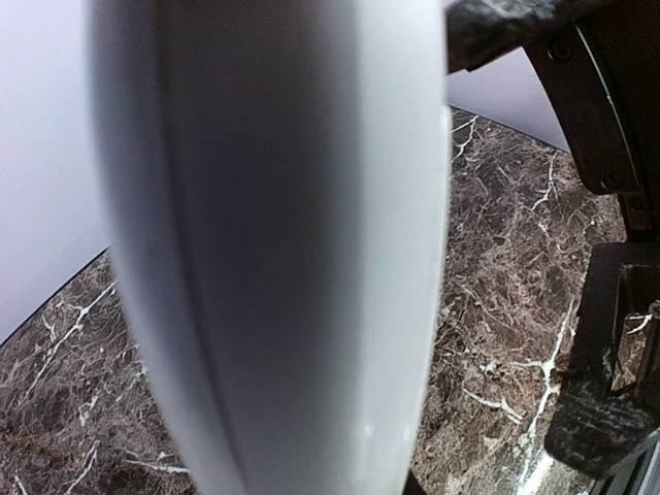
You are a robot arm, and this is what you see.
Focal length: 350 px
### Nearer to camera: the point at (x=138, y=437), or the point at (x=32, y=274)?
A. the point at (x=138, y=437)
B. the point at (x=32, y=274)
A. the point at (x=138, y=437)

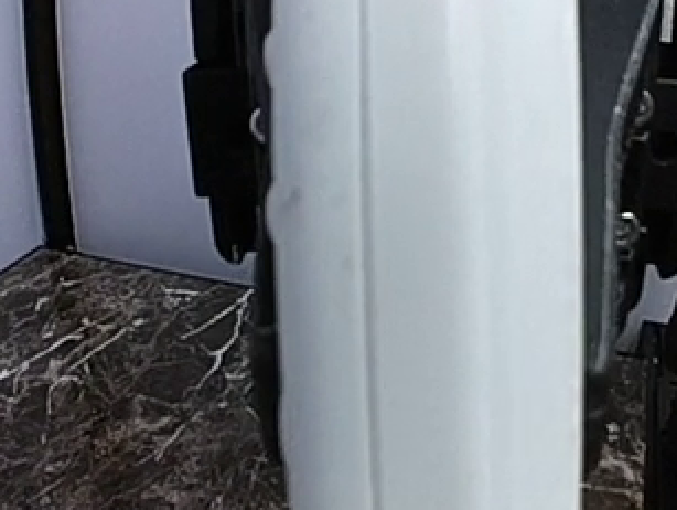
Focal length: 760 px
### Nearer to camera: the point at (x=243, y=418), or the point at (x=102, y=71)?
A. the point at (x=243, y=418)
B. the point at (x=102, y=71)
A. the point at (x=243, y=418)

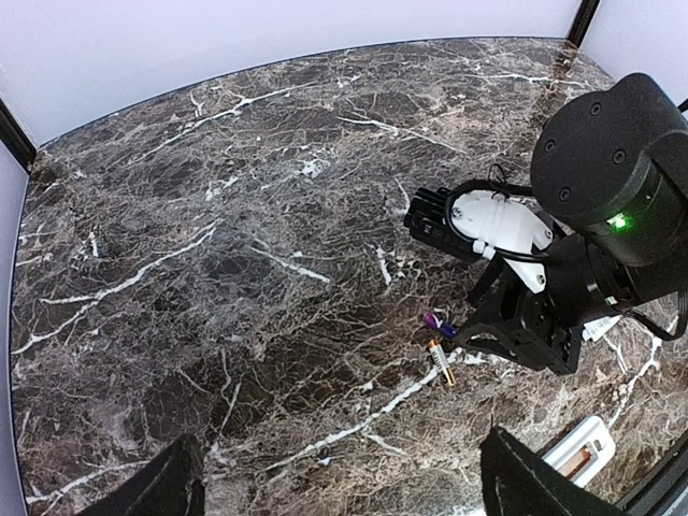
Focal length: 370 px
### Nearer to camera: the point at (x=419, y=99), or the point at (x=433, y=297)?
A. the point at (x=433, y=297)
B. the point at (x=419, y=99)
A. the point at (x=433, y=297)

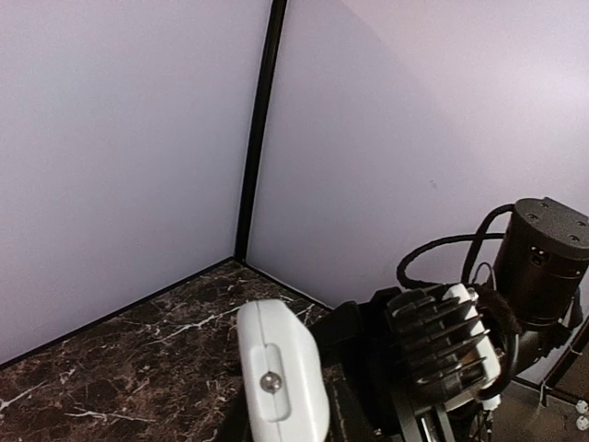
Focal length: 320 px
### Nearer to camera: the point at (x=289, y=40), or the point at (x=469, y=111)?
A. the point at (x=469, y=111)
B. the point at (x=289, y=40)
A. the point at (x=469, y=111)

